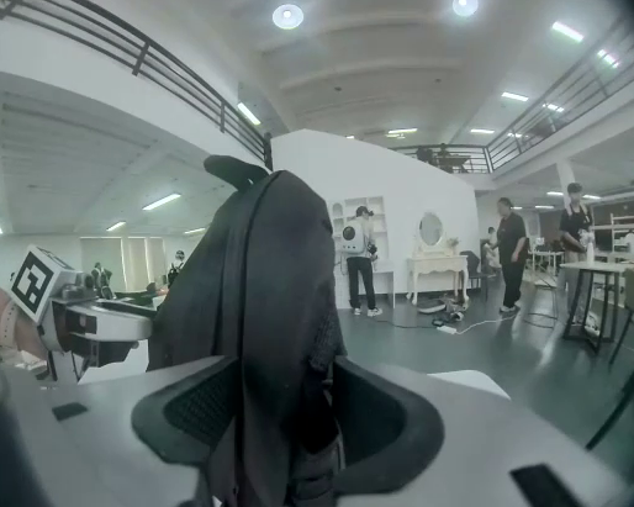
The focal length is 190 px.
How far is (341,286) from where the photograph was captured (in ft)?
9.116

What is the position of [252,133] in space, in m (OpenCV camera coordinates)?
(-1.050, -2.060, 2.731)

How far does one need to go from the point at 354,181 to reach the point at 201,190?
2.638m

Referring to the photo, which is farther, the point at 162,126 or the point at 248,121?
the point at 248,121

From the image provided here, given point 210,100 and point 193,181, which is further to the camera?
point 193,181

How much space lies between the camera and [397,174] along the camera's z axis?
2.980m

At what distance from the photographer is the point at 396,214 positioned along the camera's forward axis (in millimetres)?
3014

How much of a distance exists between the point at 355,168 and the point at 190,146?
2.532 metres

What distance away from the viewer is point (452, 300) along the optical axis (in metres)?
2.457

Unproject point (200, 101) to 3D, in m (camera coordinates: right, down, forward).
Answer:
(-1.293, -1.802, 1.553)

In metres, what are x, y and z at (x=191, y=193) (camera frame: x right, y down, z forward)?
(-2.160, -1.083, 2.726)

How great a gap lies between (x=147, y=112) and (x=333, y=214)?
9.159 ft

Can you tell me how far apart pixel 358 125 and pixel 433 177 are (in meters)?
3.521

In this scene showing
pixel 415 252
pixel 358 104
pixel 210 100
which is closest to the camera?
pixel 210 100

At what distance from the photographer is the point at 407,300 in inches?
117.84

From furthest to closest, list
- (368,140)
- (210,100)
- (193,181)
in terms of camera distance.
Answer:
(368,140) → (193,181) → (210,100)

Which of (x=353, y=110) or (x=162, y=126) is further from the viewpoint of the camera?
(x=353, y=110)

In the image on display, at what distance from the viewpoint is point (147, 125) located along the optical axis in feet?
3.281

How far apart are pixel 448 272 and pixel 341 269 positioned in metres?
1.857

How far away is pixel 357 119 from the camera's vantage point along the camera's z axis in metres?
4.924

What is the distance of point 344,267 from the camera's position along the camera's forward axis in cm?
273.8

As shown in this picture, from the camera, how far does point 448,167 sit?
4.039m

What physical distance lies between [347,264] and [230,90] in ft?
10.432
